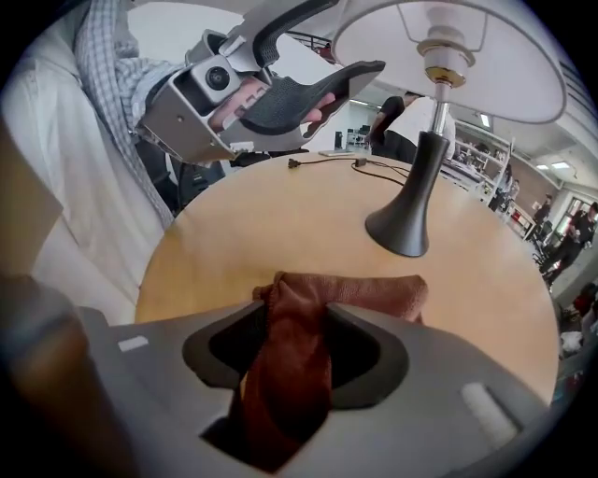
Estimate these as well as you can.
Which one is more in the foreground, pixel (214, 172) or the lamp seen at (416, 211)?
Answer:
lamp seen at (416, 211)
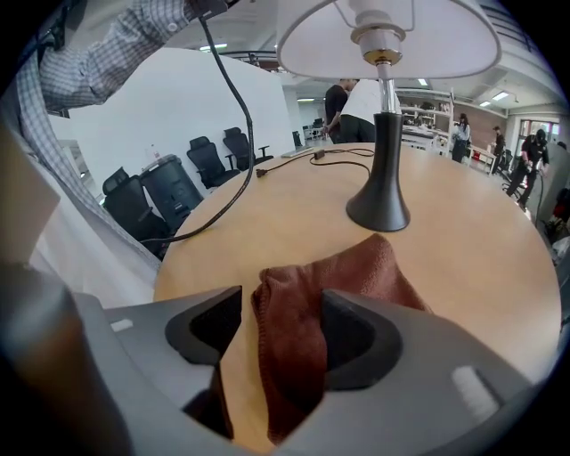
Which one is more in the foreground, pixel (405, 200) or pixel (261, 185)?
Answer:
pixel (405, 200)
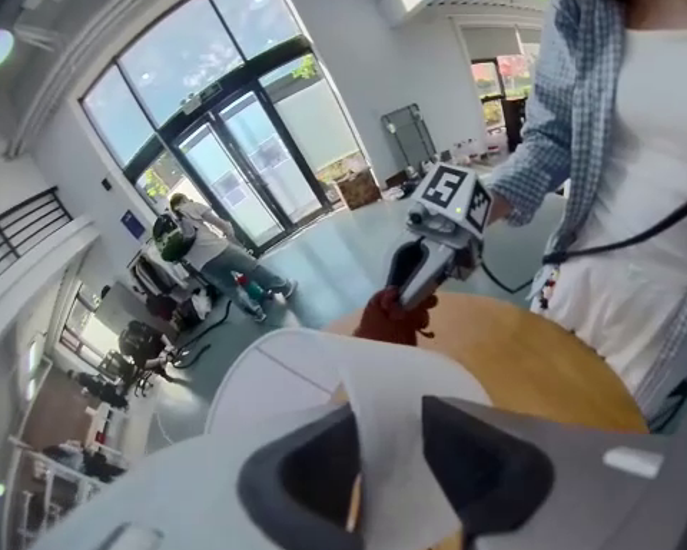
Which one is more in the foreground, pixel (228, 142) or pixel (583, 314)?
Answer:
pixel (583, 314)
